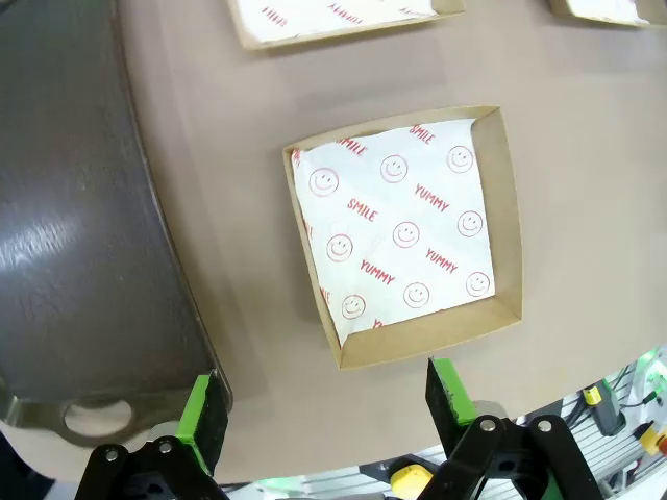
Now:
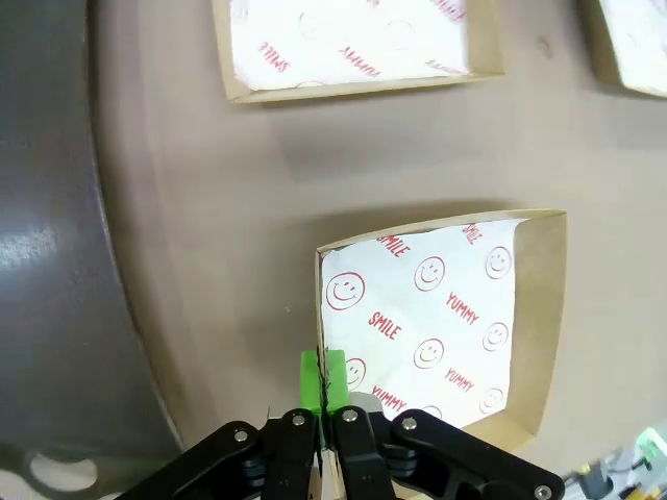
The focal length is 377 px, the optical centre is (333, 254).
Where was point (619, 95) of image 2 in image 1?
[573, 26]
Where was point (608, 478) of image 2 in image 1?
[620, 413]
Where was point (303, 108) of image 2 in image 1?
[302, 53]
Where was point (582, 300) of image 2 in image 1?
[562, 205]
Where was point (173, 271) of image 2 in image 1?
[201, 197]
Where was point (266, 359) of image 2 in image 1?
[285, 269]
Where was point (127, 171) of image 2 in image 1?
[157, 117]
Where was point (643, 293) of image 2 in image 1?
[622, 202]
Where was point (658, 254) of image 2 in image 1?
[631, 166]
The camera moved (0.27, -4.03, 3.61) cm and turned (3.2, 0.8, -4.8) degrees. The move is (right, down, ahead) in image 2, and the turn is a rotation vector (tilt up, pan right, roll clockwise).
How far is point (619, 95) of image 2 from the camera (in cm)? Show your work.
In image 1: (573, 26)
Lens distortion: too large to triangulate
Estimated depth ≈ 18.7 cm
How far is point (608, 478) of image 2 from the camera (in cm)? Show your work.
In image 1: (620, 413)
Lens distortion: too large to triangulate
Estimated depth ≈ 42.7 cm
